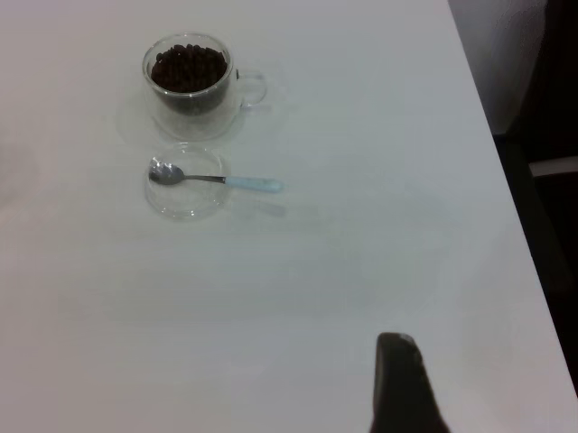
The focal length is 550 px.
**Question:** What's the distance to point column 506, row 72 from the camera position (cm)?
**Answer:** 87.8

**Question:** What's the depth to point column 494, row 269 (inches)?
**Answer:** 20.2

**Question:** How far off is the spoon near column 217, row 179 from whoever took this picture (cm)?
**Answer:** 55.8

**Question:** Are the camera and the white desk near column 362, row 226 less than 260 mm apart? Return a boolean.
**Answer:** False

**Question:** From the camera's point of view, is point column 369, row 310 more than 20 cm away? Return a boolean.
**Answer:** True

